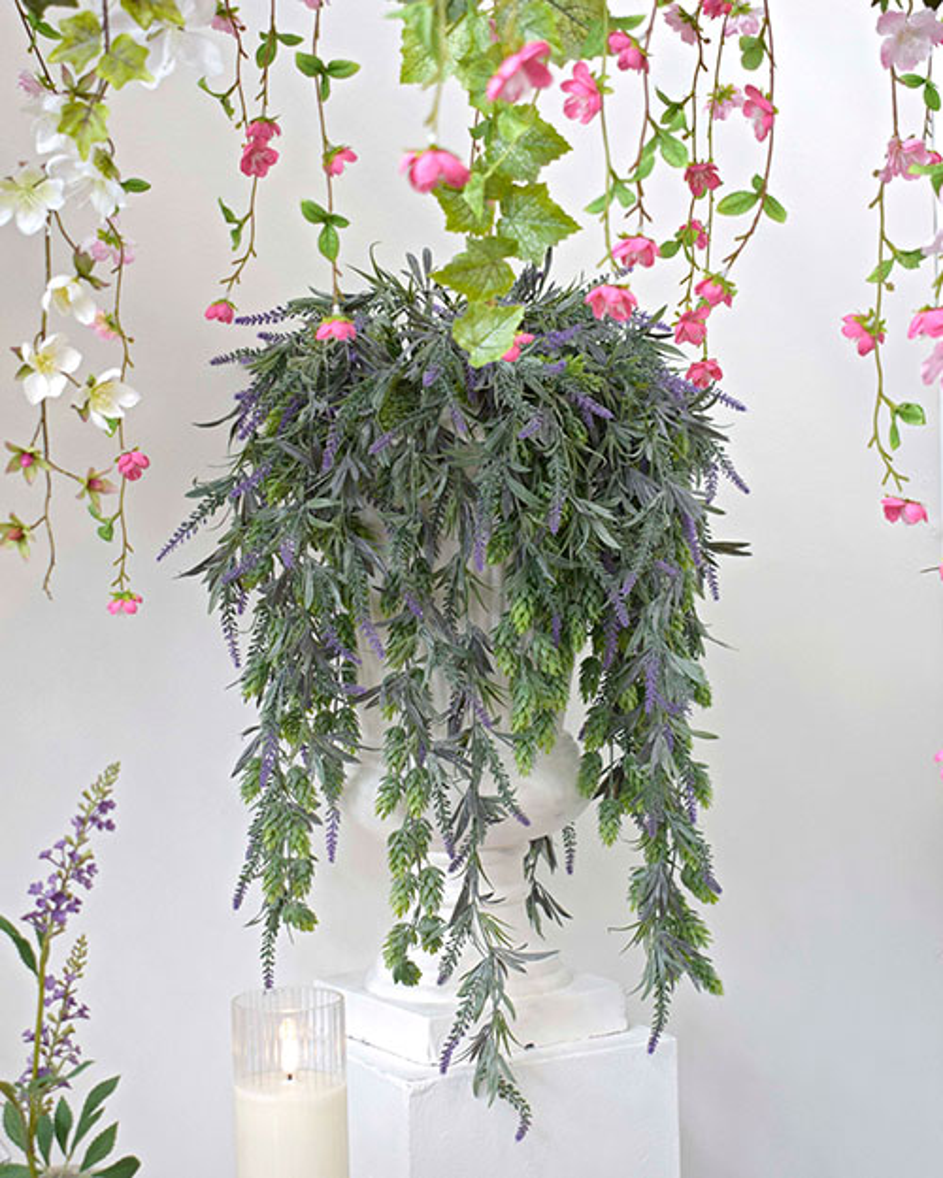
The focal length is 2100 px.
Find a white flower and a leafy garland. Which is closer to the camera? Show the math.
White flower: pixel (89, 185), depth ≈ 165.0 cm
Leafy garland: pixel (391, 589), depth ≈ 208.7 cm
Compare the depths: 165.0 < 208.7
Closer to the camera: white flower
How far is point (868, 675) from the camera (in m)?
2.980
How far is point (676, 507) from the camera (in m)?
2.097
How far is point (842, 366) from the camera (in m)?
2.975
